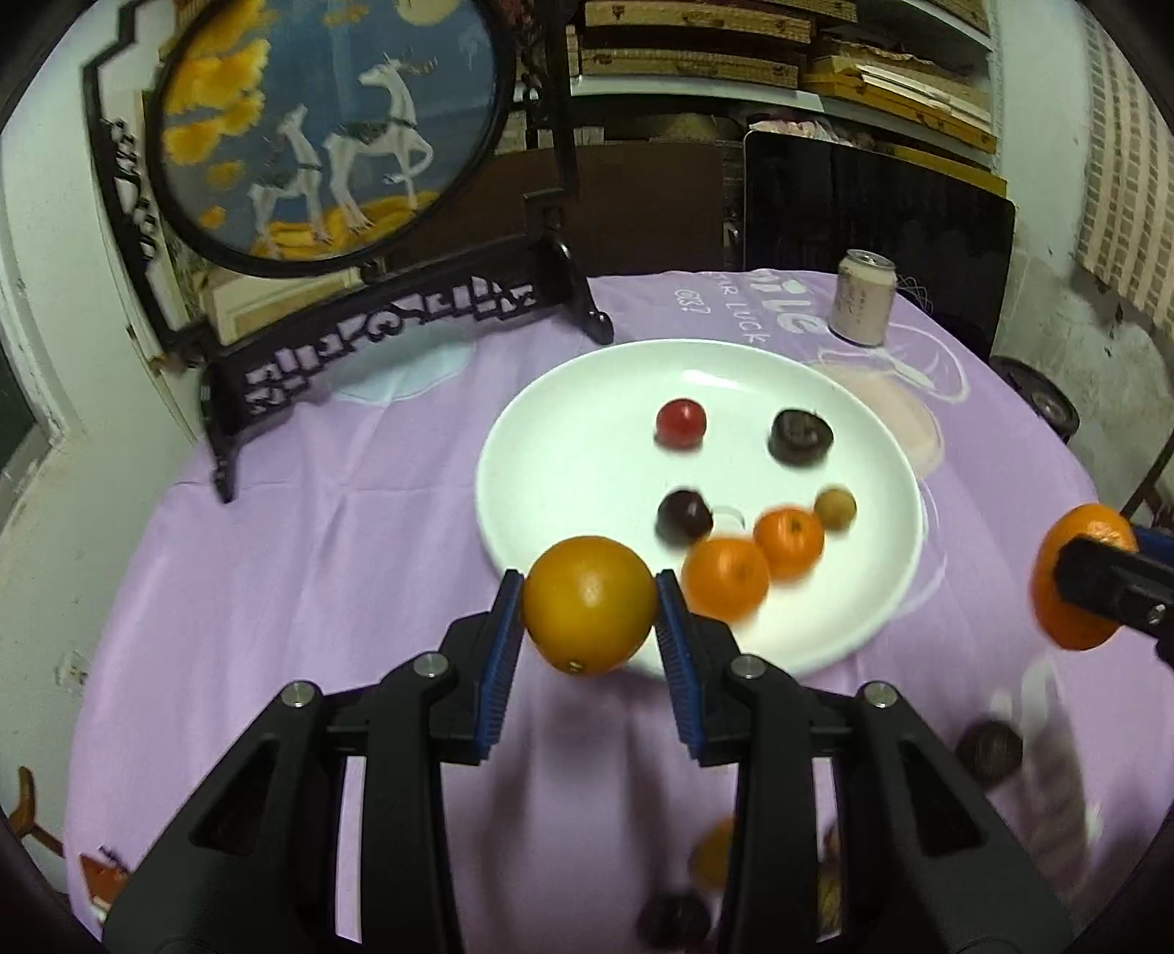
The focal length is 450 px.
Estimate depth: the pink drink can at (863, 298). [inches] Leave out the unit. 14.2
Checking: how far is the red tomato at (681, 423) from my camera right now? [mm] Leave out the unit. 271
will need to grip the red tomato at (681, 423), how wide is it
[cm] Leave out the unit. 3.2
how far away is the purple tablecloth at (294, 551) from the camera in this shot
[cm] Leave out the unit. 24.9
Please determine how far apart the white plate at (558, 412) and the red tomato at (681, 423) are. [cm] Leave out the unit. 8.1
